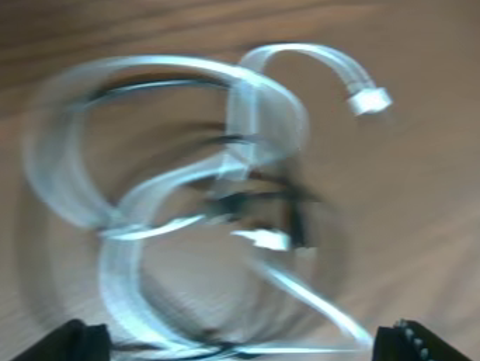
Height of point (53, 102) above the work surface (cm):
0.0
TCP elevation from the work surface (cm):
17.5
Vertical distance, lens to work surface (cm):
26.6
